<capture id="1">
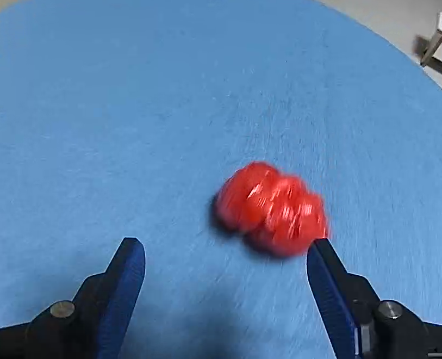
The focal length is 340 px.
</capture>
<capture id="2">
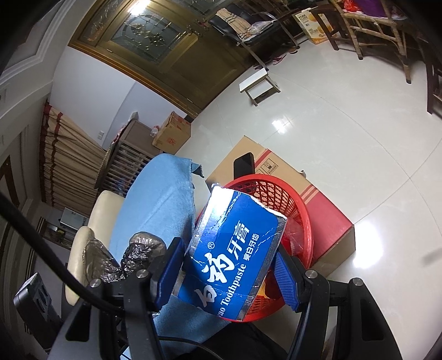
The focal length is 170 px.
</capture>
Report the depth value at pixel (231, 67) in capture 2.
about 192.2 centimetres
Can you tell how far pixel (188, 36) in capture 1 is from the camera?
about 33.3 centimetres
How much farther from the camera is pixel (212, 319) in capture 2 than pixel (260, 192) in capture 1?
6.5 centimetres
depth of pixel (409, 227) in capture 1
about 23.0 centimetres
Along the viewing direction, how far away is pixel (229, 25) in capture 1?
about 34.4 centimetres
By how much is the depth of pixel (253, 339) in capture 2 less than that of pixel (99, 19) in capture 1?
11.7 centimetres
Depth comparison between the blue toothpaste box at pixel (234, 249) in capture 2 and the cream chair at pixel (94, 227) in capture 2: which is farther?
the cream chair
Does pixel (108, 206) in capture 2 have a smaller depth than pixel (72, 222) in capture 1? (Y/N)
N
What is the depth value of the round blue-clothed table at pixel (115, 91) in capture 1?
about 29.4 centimetres
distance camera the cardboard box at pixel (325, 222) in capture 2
about 28.4 centimetres
